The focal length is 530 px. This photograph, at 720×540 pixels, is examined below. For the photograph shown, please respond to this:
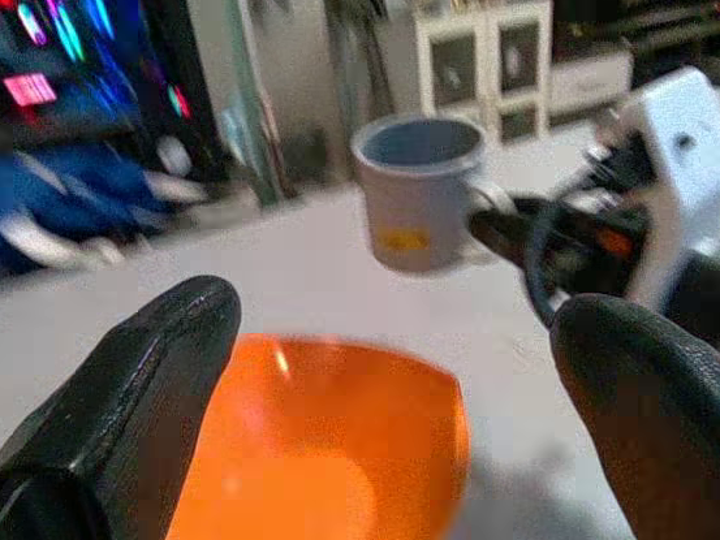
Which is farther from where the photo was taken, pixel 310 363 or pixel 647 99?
pixel 310 363

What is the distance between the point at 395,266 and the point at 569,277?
126 mm

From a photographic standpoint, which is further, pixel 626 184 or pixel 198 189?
pixel 198 189

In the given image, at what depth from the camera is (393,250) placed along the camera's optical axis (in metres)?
0.323

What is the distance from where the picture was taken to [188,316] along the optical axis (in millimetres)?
82

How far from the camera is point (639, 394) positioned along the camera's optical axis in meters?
0.076

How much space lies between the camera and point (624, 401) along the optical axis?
0.081 meters

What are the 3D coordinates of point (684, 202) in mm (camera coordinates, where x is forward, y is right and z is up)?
(181, 110, 23)

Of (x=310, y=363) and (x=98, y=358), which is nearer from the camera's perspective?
(x=98, y=358)

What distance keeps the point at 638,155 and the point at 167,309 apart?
171mm

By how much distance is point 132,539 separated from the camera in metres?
0.064

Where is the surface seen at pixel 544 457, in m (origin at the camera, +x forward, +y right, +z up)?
(0.289, 0.101, -0.102)

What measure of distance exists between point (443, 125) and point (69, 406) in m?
0.291

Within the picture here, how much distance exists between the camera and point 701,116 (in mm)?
186

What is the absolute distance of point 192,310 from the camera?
0.084 m

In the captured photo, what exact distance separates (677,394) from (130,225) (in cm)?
80.8

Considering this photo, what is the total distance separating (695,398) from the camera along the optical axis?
0.216 feet

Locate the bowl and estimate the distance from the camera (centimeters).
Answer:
[320, 459], 30.6 centimeters
